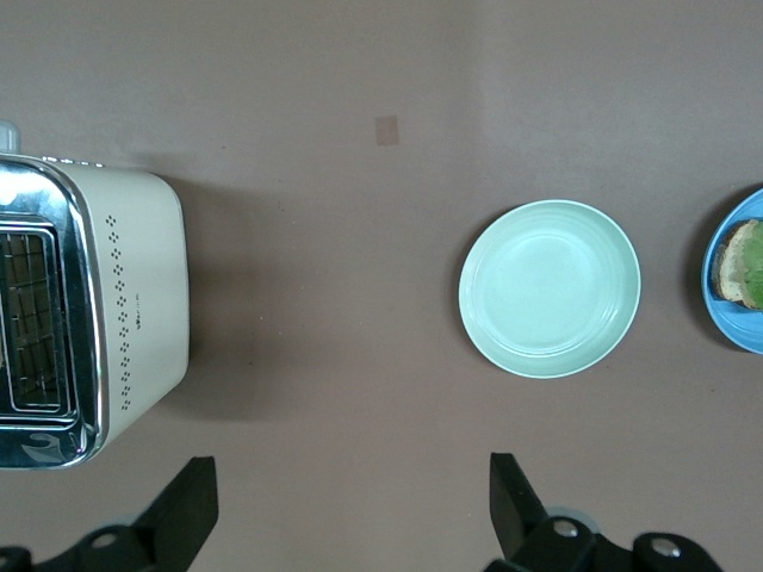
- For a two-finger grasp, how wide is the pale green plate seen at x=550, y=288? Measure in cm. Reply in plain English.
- My estimate is 19.7 cm.
